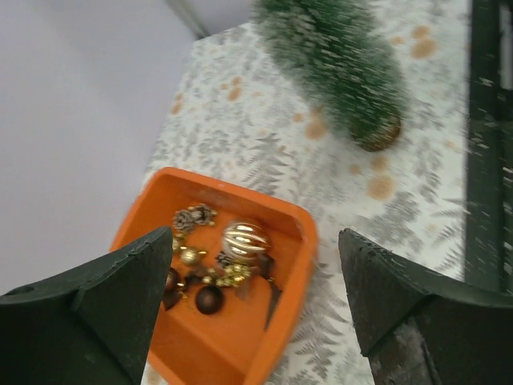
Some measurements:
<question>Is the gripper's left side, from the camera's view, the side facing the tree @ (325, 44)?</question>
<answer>no</answer>
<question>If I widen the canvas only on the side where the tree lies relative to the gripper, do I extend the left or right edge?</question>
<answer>right</answer>
